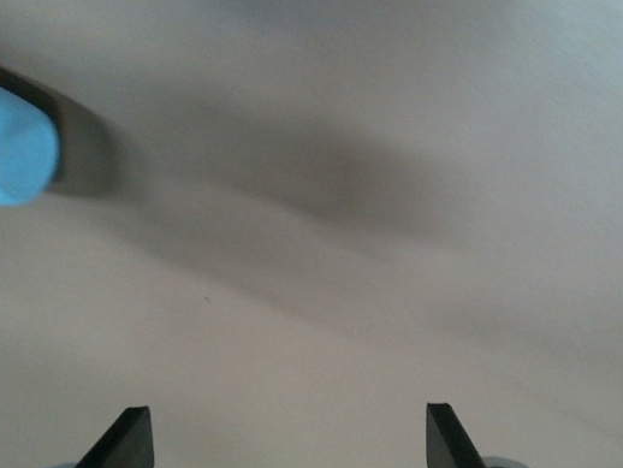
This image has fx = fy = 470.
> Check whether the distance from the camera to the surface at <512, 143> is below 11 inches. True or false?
true
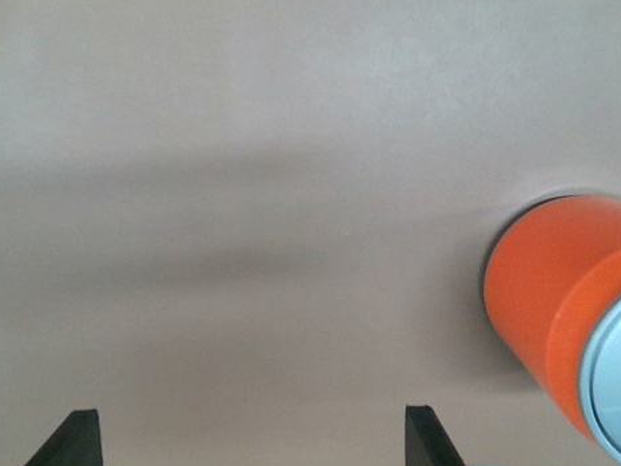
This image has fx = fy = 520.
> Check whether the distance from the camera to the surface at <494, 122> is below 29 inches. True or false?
true
